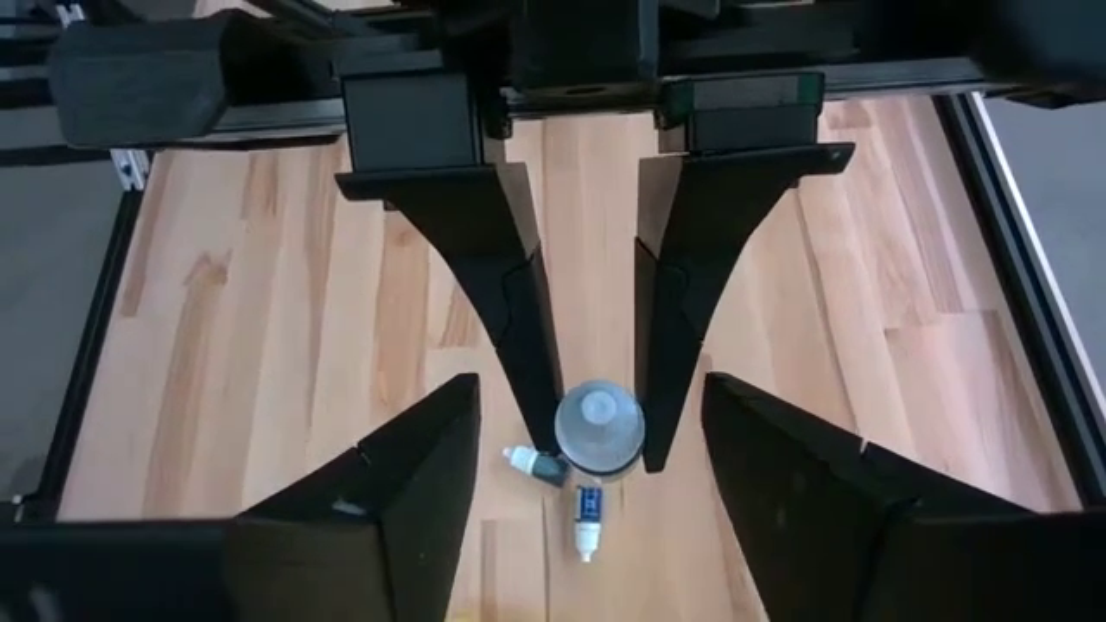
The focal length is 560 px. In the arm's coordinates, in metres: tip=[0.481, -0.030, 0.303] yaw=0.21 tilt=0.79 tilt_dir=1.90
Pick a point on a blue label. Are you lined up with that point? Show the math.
Blue label: pixel (590, 495)
Spot straight below the gripper: (604, 403)
Offset right in the image ~ -0.017 m
Offset up in the image ~ 0.013 m (measured in the arm's xy plane; from this camera angle, the point appears below the landing spot)
Image right, in the arm's axes = (cos(yaw), sin(yaw)) = (cos(0.21), sin(0.21)) = (0.978, 0.208)
Image up, in the arm's axes = (-sin(yaw), cos(yaw)) = (-0.208, 0.978)
Move = offset right * image right + offset up * image up = -0.017 * (0.978, 0.208) + 0.013 * (-0.208, 0.978) = (-0.019, 0.009) m
Goal = tip + move = (0.481, -0.030) + (-0.019, 0.009) = (0.462, -0.021) m
Distance to move = sqrt((-0.019)**2 + 0.009**2) = 0.021 m
Lined up (within 0.02 m)? 0.021 >= 0.02, so no
